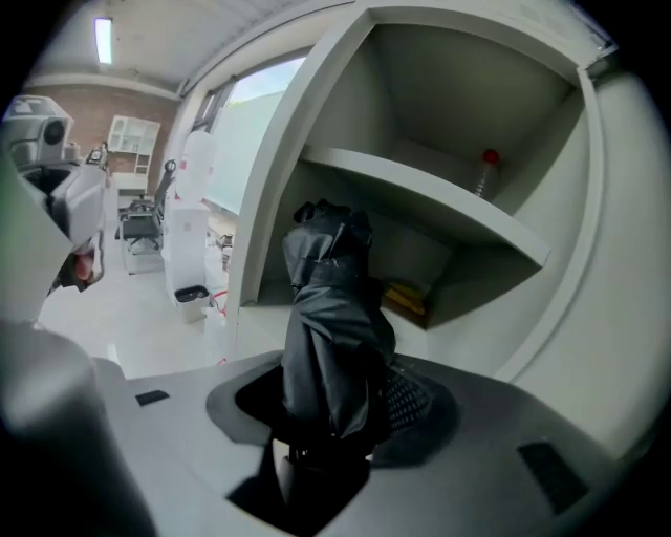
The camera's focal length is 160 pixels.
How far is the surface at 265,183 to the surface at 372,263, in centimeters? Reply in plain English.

The direct distance between the surface at 265,183 and the surface at 372,263 works out to 41.2 cm.

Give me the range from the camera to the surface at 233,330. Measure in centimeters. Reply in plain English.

In camera coordinates, the surface at 233,330 has a depth of 19.3 cm.

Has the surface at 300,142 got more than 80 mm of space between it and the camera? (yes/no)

yes

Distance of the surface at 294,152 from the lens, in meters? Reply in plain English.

Measured from the camera, the surface at 294,152 is 0.128 m away.

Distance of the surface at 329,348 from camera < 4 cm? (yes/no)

no

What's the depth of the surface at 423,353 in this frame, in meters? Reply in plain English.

In camera coordinates, the surface at 423,353 has a depth of 0.230 m.

